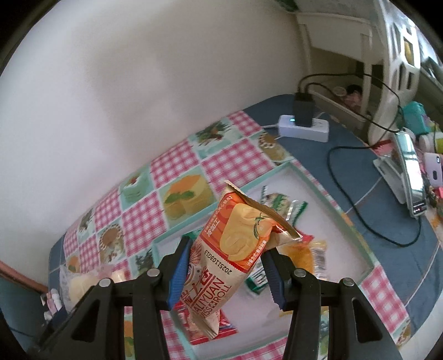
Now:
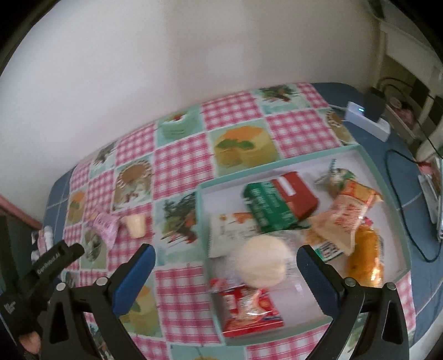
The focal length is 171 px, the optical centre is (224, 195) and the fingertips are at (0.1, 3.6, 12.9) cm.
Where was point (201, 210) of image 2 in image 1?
[158, 260]
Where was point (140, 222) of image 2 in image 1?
[121, 276]
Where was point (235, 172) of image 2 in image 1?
[181, 222]
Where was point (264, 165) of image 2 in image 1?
[203, 210]
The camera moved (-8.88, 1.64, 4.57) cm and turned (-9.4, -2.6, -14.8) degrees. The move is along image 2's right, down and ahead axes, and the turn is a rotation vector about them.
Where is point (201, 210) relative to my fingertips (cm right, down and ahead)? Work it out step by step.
Match in image 1: (158, 260)
Lens distortion: too large to triangulate
Depth ≈ 23.6 cm
Right of the camera = (x - centre x) · depth / focal length = (201 - 224) · 23.6 / 171 = -3.2 cm
Down from the camera = (y - centre y) · depth / focal length = (210 - 195) · 23.6 / 171 = 2.1 cm
Offset = (right, down, depth) - fingertips = (-3.2, 2.1, 23.6) - (0.1, 3.6, 12.9) = (-3.3, -1.5, 10.7) cm
Between the fingers? no
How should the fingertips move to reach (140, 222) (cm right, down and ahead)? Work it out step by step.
Match in image 1: (121, 276)
Lens distortion: too large to triangulate
Depth ≈ 25.1 cm
Right of the camera ≈ -13.7 cm
Down from the camera ≈ 4.4 cm
Offset = (right, down, depth) - fingertips = (-13.7, 4.4, 25.1) - (0.1, 3.6, 12.9) = (-13.8, 0.8, 12.2) cm
Between the fingers? no
